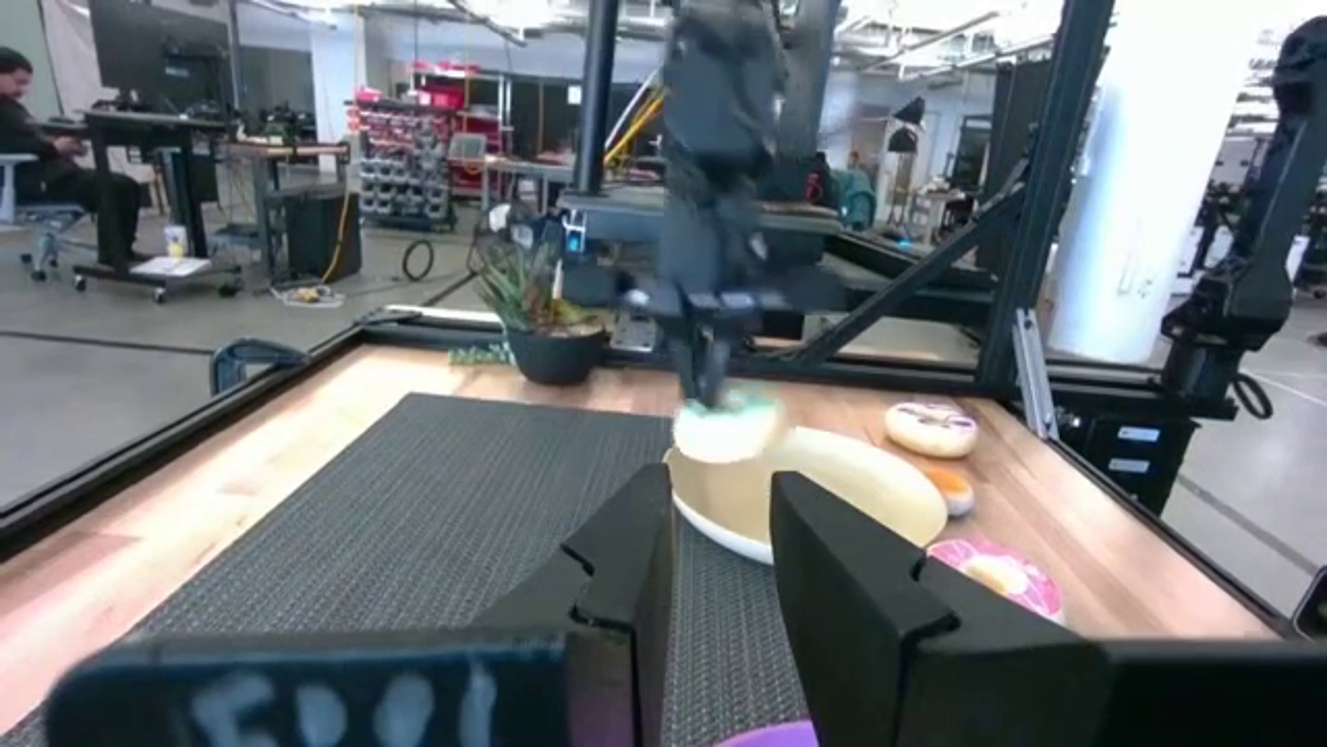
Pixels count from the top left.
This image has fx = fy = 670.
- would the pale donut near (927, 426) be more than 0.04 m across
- Yes
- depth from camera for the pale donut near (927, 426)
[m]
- Around 0.56 m
